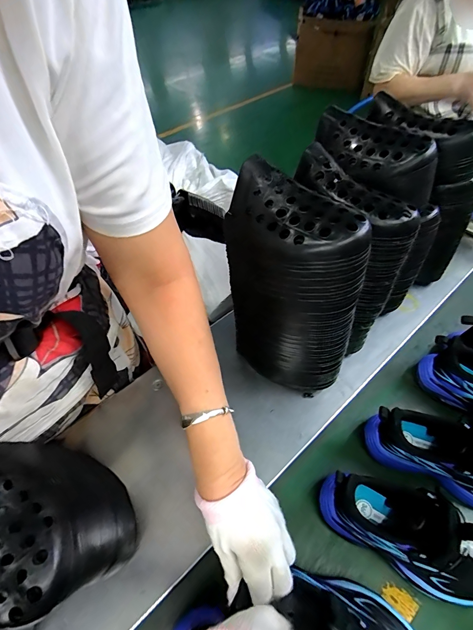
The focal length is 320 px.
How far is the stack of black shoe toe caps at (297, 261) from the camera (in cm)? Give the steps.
Edges: (291, 178), (291, 389)
Real span ≈ 26.4 cm
Apparent span = 389 - 178 = 211 px
Depth = focal length * real span / apparent span = 320 * 26.4 / 211 = 40.0 cm
